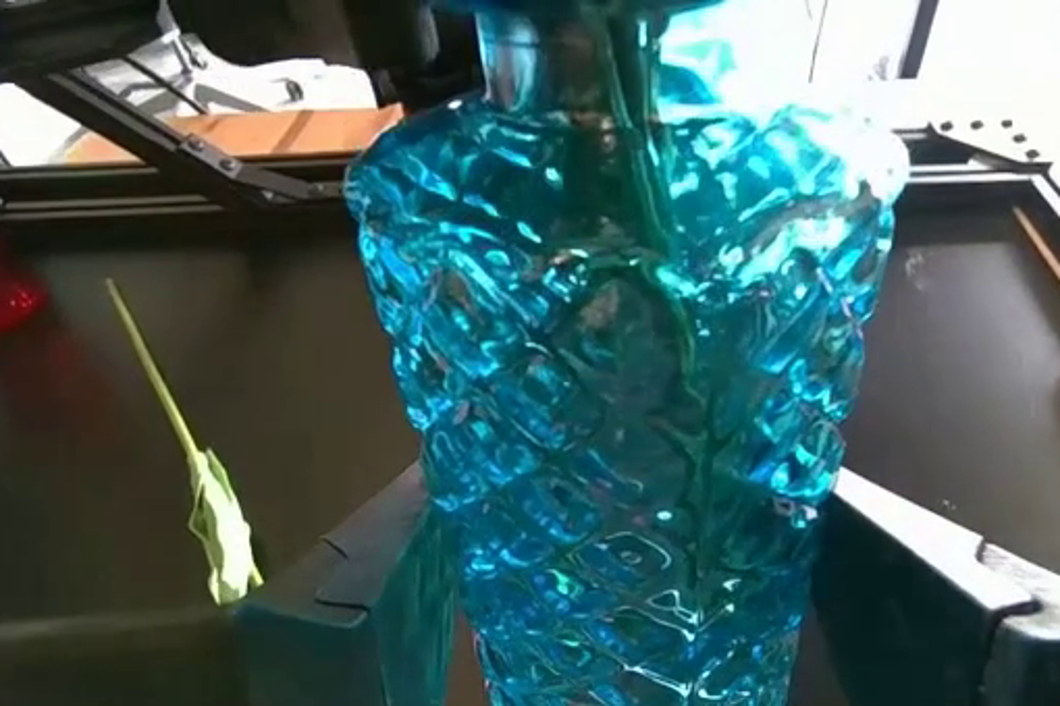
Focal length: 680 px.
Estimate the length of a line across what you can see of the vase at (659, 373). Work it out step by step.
True span ≈ 5.3 cm
Endpoints: (395, 373), (857, 373)
Span in the image = 857 − 395 = 462 px
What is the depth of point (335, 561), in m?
0.069
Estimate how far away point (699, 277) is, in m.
0.061
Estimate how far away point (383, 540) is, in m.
0.074
